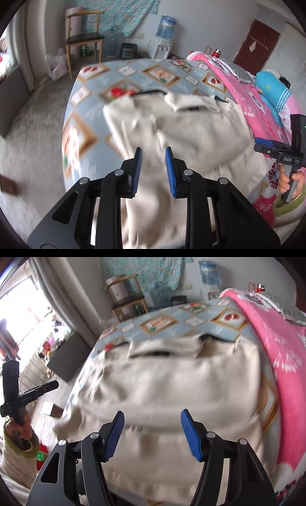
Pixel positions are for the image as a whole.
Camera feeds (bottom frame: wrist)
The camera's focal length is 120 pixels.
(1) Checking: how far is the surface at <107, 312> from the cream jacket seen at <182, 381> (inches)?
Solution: The straight-line distance between the surface at <107, 312> and the cream jacket seen at <182, 381> is 69.2 in.
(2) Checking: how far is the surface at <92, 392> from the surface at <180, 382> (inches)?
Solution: The straight-line distance between the surface at <92, 392> and the surface at <180, 382> is 8.7 in.
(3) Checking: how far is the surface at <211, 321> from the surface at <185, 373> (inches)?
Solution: The straight-line distance between the surface at <211, 321> and the surface at <185, 373> is 10.4 in.
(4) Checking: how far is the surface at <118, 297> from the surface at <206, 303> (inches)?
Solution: The straight-line distance between the surface at <118, 297> and the surface at <206, 303> is 57.2 in.
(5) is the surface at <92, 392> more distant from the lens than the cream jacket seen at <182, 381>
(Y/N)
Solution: Y
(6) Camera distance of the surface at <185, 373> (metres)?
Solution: In camera coordinates, the surface at <185, 373> has a depth of 0.235 m.
